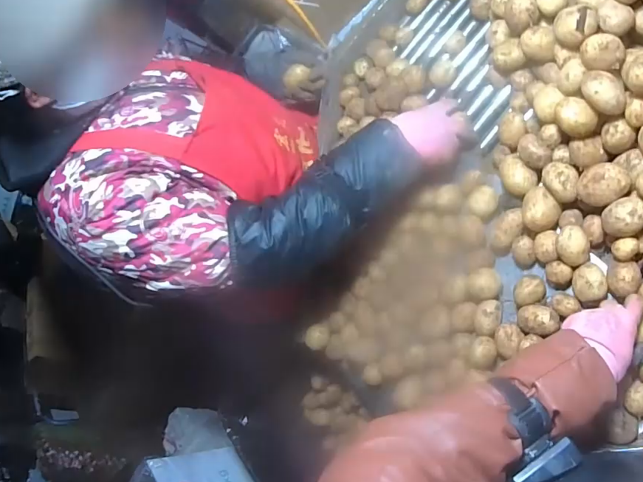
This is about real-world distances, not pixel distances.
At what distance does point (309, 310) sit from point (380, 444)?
54.4 centimetres

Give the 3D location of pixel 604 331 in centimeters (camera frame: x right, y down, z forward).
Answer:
(29.9, 10.0, 41.2)

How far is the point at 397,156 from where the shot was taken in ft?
1.945

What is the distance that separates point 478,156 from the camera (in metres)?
0.690

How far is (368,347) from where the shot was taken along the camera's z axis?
2.488ft

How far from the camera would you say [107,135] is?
1.773 feet

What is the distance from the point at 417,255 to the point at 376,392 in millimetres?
247

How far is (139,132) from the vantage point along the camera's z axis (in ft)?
1.822

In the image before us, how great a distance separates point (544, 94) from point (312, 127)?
463 millimetres

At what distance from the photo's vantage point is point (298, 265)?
0.605 meters

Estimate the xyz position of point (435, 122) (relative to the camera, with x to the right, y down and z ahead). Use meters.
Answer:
(0.161, -0.175, 0.634)

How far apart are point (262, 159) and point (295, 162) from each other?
0.082 m

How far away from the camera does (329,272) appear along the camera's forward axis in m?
0.827

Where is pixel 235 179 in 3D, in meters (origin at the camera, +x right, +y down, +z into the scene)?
(-0.124, -0.085, 0.635)

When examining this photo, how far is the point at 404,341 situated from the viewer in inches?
27.78

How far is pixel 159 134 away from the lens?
56.3 centimetres
